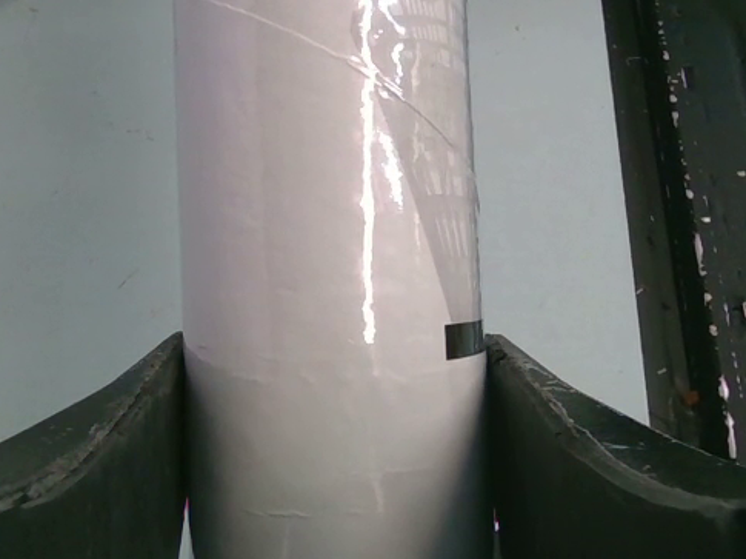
* **end effector to the black rail at [740, 207] axial:** 17.5 cm
* **left or right the black rail at [740, 207]:** right
* **lateral gap to the long white tube at [333, 207]:** 0.1 cm left
